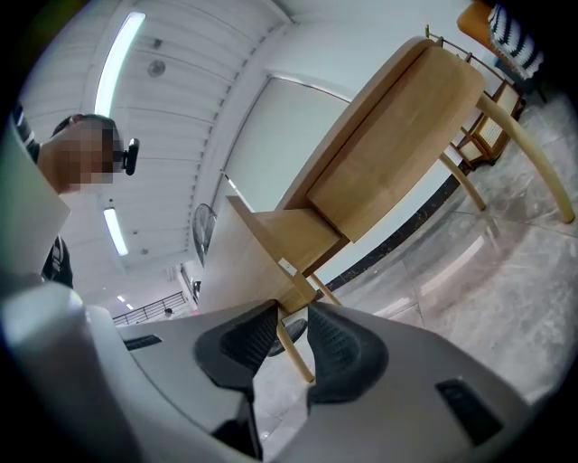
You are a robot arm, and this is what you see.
> depth from camera for the surface at (371,216)
21 cm.
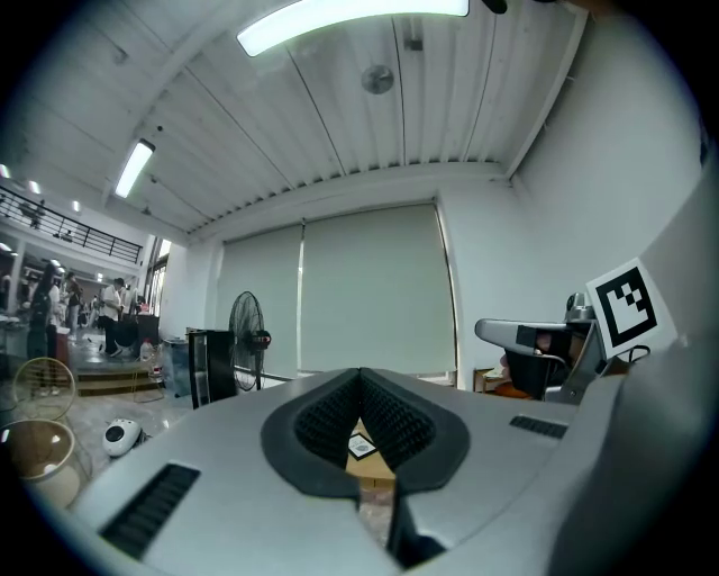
> depth from camera for the surface at (478,389)
133 cm.
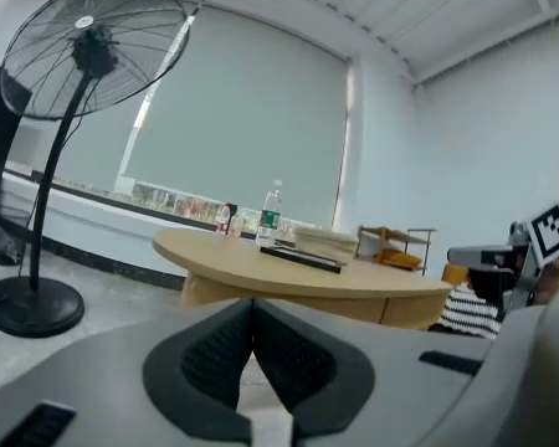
> depth from camera for the surface at (303,97)
164 cm.
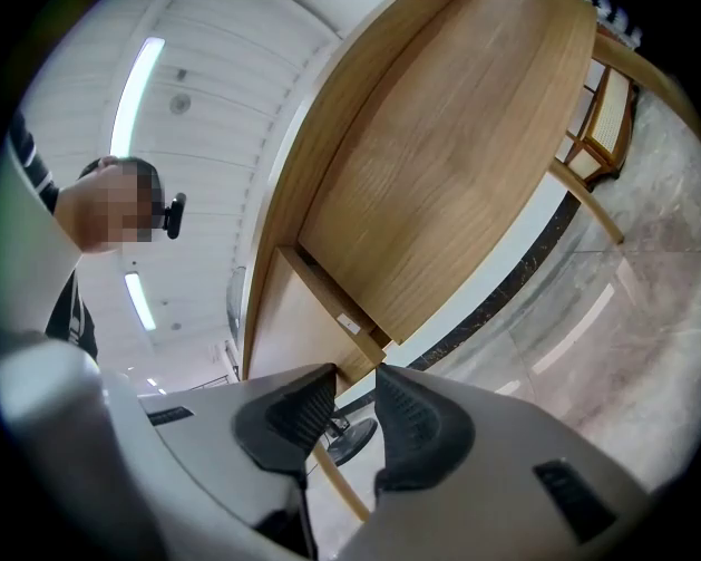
> depth from camera for the surface at (468,368)
68 cm.
